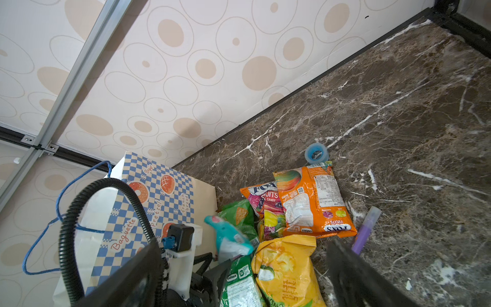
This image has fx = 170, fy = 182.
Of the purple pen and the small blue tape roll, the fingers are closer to the purple pen.
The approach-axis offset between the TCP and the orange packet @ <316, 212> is eighteen centimetres.
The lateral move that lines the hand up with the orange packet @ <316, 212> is fourteen centimetres to the right.
